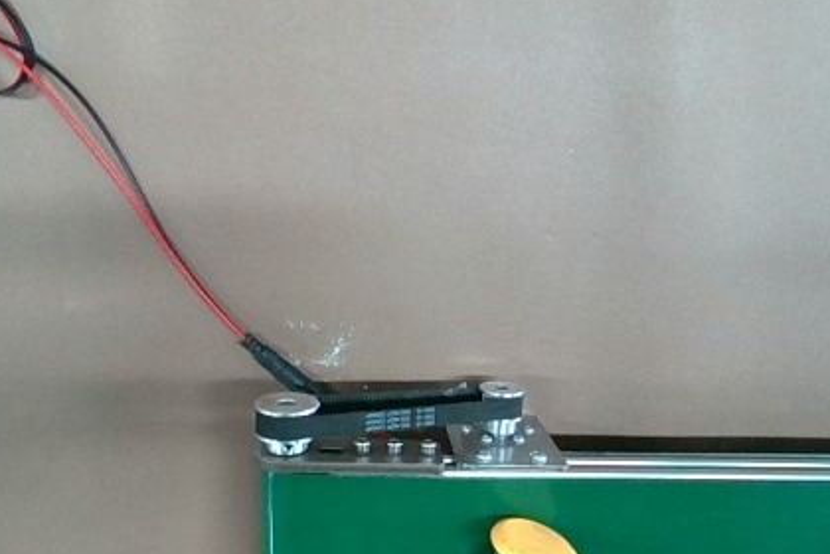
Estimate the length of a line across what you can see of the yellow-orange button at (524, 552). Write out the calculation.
Physical span: about 3.4 cm
Endpoints: (497, 552), (574, 552)
Span in pixels = 574 - 497 = 77 px
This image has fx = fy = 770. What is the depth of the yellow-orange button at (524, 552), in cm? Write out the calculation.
Distance from the camera = focal length * physical span / span in pixels = 770 * 3.4 / 77 = 34.0 cm
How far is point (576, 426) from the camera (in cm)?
39.9
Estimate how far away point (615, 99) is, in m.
0.362
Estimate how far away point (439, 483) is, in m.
0.331
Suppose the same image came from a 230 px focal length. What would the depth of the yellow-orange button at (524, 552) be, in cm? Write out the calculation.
Distance from the camera = focal length * physical span / span in pixels = 230 * 3.4 / 77 = 10.2 cm
